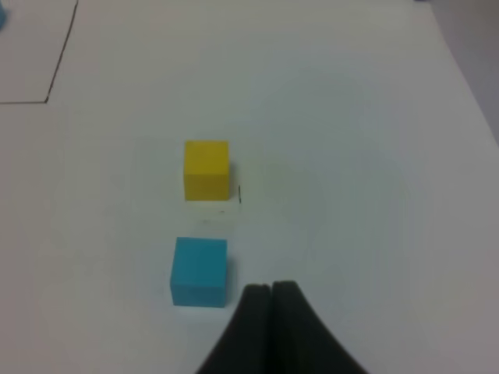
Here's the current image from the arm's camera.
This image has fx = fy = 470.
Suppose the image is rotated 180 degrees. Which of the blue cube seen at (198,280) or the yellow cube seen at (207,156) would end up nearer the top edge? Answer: the blue cube
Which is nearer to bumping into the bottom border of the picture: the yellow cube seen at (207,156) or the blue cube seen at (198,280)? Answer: the blue cube
